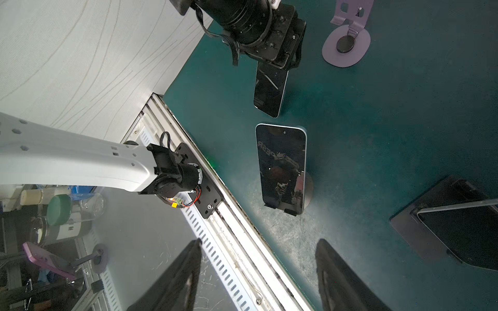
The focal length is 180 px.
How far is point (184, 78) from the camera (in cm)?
53.1
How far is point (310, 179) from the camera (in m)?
0.34
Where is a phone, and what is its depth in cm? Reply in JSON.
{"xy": [281, 140], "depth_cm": 23.0}
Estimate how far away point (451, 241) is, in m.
0.21
